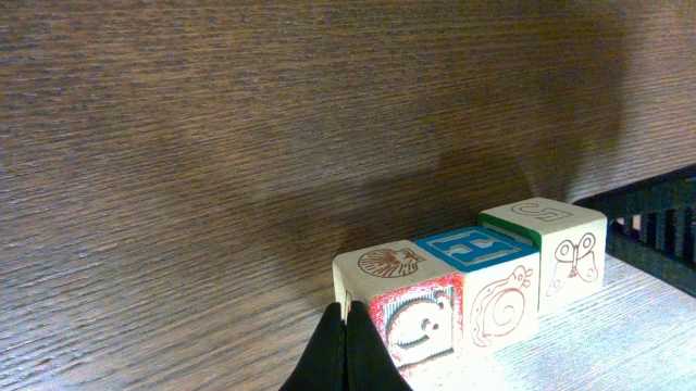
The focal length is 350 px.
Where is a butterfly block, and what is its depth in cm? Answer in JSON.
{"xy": [557, 226], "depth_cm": 11.5}
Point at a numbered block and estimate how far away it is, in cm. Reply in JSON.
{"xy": [496, 261], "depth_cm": 10.6}
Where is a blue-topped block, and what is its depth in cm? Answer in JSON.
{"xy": [470, 248], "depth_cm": 11.7}
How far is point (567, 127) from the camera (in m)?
0.147
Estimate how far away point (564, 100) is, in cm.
14.3
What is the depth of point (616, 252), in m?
0.139
